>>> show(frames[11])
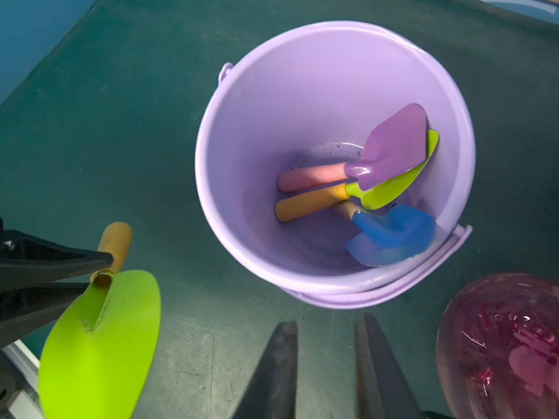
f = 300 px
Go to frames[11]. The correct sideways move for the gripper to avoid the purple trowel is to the left.
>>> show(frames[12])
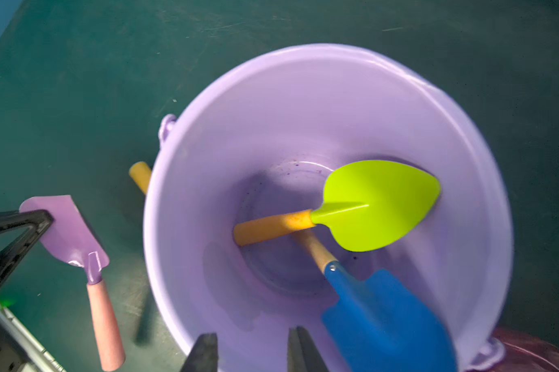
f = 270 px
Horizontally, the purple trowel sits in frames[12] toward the left.
